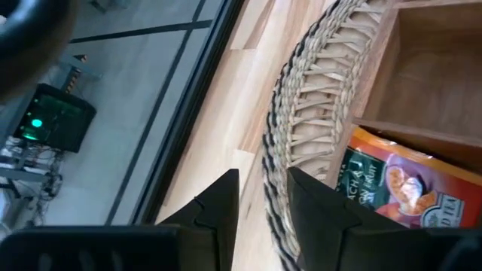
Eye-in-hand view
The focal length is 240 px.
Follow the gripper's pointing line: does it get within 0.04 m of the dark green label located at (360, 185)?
no

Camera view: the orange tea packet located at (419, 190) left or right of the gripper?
To bring the tool in line with the orange tea packet located at (419, 190), nudge it right.

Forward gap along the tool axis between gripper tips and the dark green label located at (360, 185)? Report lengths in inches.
The dark green label located at (360, 185) lies ahead of the gripper tips, along the gripper axis, by 0.7 in.

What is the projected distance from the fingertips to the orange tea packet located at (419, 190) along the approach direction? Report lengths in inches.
The approach-axis offset between the TCP and the orange tea packet located at (419, 190) is 0.4 in.

